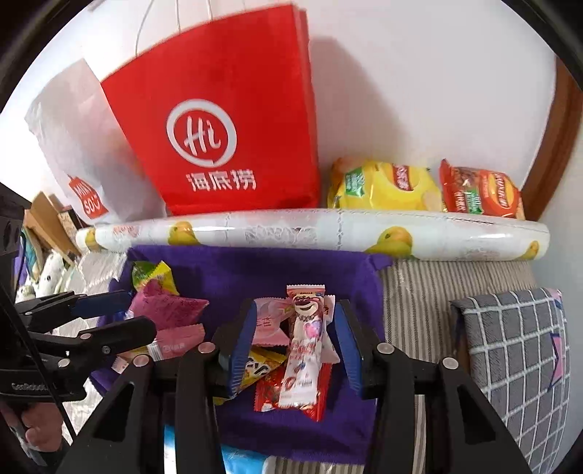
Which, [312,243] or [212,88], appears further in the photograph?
[312,243]

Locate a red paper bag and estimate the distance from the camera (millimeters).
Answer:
(226, 139), 200 millimeters

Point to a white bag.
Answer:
[73, 146]

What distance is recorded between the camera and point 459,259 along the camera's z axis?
0.758 ft

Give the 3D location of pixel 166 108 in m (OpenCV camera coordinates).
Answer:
(-0.131, -0.142, 0.167)

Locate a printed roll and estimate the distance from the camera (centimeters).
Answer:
[310, 230], 23.0 centimeters

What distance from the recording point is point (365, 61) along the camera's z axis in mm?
207

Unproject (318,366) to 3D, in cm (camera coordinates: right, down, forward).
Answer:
(1.7, 9.0, 15.5)

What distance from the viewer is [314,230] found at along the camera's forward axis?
0.230m

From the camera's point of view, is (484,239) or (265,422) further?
(484,239)

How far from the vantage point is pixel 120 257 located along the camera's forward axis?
0.320 meters

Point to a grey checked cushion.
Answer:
(510, 350)

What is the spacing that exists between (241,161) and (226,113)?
5.9 cm

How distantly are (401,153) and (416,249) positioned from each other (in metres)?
0.183

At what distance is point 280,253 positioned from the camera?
0.247 metres

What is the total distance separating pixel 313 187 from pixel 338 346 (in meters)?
0.177

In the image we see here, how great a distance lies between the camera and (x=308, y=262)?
0.242 metres

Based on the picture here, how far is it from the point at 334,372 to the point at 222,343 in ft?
0.478

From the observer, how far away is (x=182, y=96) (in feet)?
0.518

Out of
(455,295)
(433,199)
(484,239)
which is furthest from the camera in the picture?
(433,199)

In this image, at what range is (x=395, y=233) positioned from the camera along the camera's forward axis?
215mm
